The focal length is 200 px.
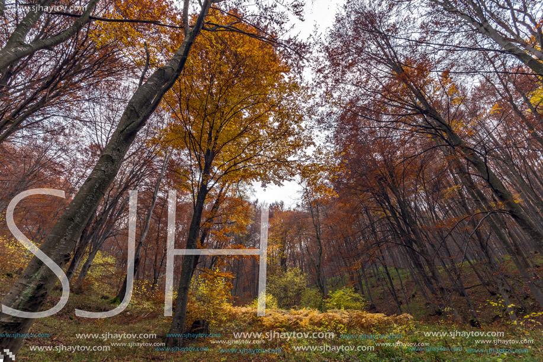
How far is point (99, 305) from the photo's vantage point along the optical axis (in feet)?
32.2

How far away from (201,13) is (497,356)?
7.28 m

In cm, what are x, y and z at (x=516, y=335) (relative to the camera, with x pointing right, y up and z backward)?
(582, -368, -475)

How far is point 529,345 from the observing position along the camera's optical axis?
12.9 feet

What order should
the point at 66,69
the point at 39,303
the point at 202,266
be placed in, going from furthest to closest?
the point at 202,266
the point at 66,69
the point at 39,303

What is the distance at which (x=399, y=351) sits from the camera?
393 centimetres

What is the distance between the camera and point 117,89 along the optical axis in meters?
8.16

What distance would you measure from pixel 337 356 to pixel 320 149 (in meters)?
5.06

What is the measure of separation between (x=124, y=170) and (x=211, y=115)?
29.3 ft

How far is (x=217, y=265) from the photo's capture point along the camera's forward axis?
270 inches

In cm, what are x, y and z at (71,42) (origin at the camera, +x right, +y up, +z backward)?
(-483, 335, -483)

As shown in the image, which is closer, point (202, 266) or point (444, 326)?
point (444, 326)

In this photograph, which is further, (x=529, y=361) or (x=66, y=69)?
(x=66, y=69)

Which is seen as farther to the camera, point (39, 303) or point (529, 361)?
point (529, 361)

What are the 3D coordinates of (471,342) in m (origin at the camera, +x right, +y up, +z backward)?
(4.26, -3.45, -4.27)

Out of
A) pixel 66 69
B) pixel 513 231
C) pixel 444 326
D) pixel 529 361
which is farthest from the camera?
pixel 513 231

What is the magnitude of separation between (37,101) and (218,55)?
16.1ft

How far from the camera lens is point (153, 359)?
489 centimetres

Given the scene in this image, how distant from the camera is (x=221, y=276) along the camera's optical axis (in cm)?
587

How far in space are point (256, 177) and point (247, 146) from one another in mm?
1027

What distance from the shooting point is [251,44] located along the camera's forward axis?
5.88 meters

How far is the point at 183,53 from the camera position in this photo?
297 centimetres

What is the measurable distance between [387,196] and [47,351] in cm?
1081
